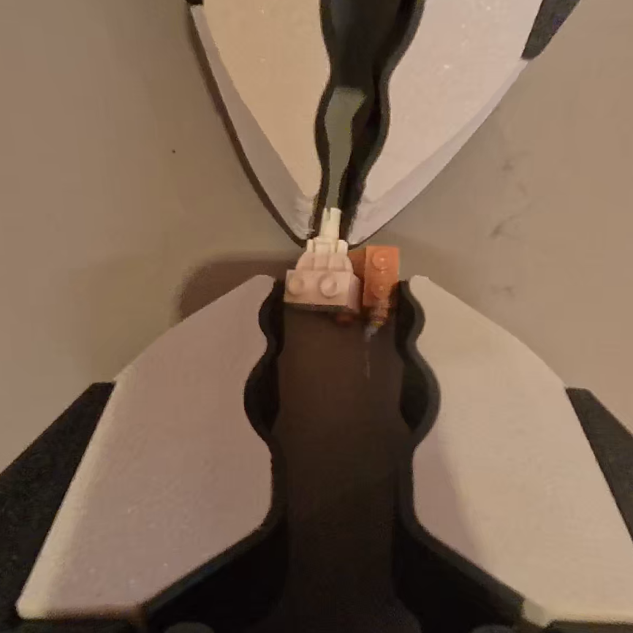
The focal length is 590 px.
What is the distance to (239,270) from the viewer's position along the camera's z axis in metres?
0.155

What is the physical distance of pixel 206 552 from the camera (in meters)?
0.069

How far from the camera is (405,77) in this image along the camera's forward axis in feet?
0.371

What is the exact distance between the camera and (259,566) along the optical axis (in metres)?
0.071

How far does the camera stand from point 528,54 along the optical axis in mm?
111

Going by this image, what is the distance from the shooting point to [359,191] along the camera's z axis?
5.02 inches

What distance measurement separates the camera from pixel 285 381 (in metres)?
0.148

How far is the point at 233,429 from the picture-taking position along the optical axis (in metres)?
0.086
